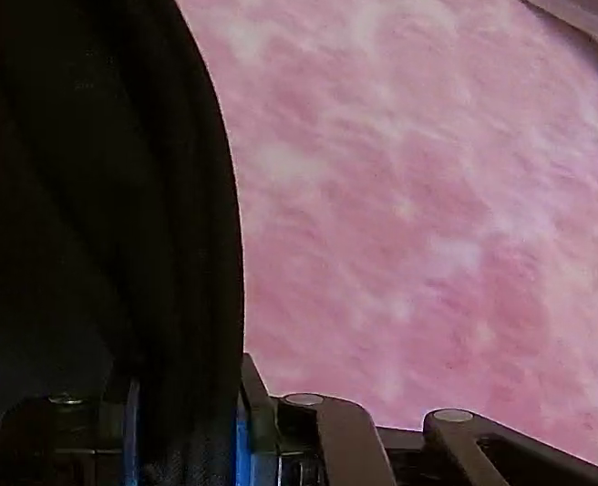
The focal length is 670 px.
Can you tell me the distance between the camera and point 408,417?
0.53 m

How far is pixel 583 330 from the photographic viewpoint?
724 millimetres

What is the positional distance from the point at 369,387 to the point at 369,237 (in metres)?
0.12

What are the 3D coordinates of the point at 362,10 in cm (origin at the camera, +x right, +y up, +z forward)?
(6.8, 22.7, 64.5)

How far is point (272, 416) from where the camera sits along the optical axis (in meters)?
0.10

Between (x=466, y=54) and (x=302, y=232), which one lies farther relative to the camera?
(x=466, y=54)

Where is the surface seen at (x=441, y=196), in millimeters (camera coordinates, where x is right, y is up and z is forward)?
(135, 42, 631)

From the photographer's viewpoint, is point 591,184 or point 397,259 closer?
point 397,259

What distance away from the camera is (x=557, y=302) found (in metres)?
0.70

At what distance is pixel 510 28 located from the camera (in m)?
0.80

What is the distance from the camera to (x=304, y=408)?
0.10 metres

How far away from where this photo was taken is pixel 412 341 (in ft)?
1.82

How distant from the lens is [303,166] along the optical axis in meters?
0.54

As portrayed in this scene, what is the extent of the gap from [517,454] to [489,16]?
2.594 feet

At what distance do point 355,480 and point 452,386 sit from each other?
52.1 cm

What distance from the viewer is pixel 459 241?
0.63 m

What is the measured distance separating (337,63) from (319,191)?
0.14m

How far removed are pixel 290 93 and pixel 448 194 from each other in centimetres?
18.9

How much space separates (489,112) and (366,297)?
0.995ft

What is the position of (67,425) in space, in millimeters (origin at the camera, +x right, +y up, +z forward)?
(-32, -26, 90)
